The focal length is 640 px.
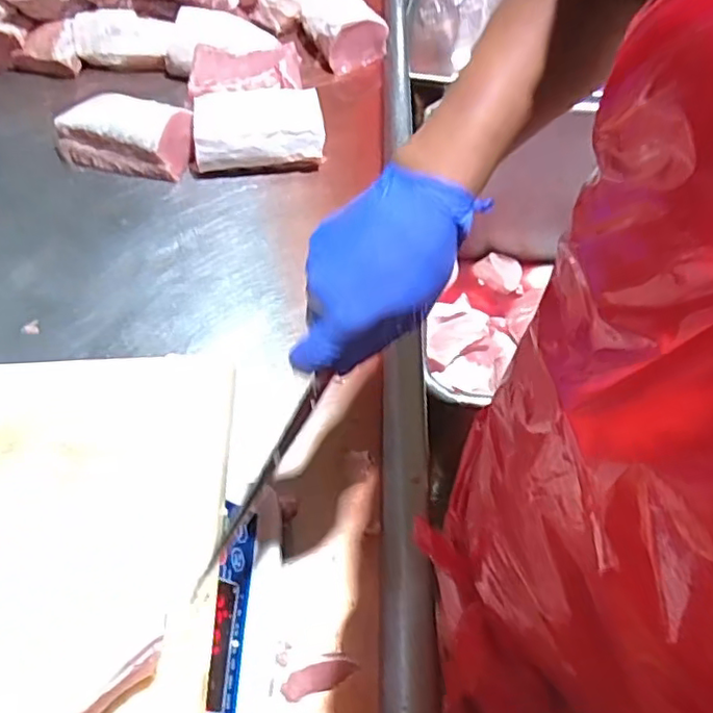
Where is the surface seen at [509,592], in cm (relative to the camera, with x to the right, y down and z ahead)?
(8.0, 12.3, 33.4)

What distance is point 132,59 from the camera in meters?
1.058

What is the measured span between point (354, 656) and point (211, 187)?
0.625 m

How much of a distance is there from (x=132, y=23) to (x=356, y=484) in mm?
900

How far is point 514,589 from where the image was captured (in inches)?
12.95

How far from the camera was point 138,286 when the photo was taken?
0.779 meters

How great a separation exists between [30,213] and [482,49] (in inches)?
28.04

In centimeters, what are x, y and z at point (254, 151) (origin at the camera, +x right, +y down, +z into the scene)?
(-13.9, -28.0, 86.3)

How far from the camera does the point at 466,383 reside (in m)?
1.227

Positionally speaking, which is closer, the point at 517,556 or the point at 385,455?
the point at 517,556

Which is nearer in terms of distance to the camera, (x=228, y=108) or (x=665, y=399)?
(x=665, y=399)

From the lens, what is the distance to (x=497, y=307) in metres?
1.412

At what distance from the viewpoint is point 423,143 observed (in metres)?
0.362

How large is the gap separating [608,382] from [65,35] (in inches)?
46.16

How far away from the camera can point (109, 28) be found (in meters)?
1.061

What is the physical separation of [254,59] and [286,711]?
84.4 centimetres

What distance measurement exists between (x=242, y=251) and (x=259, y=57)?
1.119ft

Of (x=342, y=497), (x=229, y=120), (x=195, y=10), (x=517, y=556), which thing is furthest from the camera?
(x=195, y=10)

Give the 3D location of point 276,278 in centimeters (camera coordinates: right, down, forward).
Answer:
(-9.7, -9.5, 76.8)

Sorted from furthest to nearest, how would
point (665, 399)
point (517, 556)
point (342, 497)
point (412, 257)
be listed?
point (342, 497), point (412, 257), point (517, 556), point (665, 399)

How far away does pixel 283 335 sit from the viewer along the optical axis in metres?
0.726

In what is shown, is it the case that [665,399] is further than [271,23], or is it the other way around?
[271,23]

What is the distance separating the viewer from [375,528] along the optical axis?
1.938 ft
